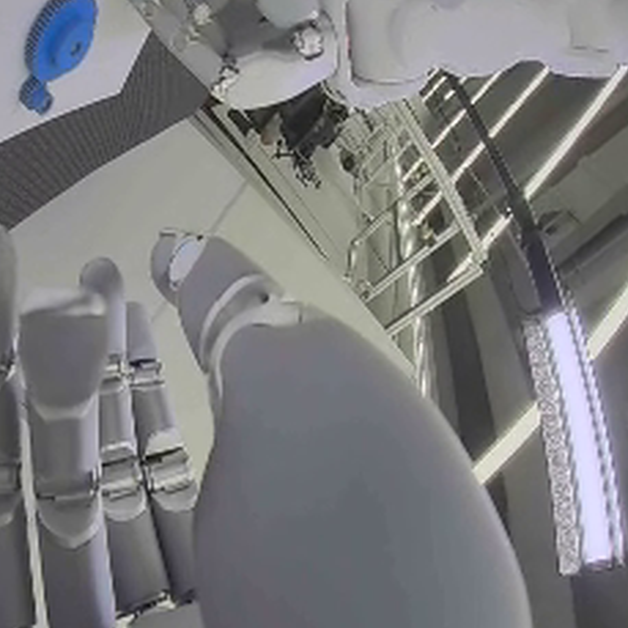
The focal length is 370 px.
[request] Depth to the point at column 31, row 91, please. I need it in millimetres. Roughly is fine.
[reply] 196
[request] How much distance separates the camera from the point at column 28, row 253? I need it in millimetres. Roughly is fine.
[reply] 799
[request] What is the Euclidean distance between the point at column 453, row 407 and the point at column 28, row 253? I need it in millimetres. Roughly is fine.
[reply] 2980
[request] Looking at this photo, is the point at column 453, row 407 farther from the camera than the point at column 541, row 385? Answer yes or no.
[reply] Yes
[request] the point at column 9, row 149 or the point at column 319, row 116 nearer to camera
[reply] point at column 9, row 149
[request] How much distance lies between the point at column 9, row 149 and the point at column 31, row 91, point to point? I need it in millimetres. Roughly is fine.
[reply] 60
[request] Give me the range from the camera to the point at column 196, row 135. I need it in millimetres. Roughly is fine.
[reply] 1259
